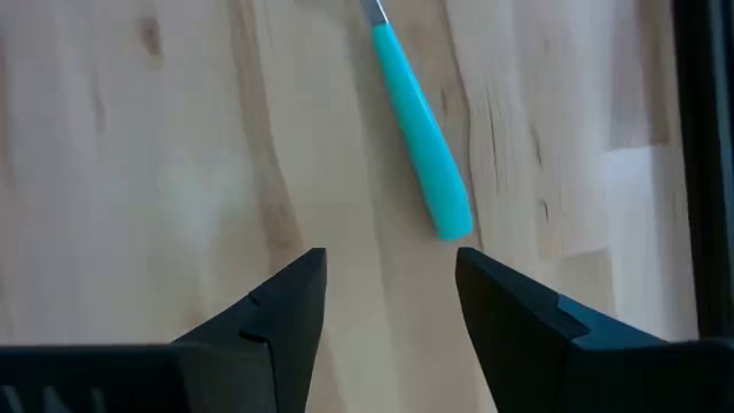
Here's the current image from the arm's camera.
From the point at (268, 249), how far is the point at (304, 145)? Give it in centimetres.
Estimated: 5.4 centimetres.

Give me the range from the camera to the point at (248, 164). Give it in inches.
7.1 inches, roughly.

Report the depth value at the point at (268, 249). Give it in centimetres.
Roughly 18.3 centimetres.

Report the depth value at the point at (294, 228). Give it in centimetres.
18.5 centimetres or so.

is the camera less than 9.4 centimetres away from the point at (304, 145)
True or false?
False.

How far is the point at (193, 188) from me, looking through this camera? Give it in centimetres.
Roughly 17.7 centimetres from the viewpoint.

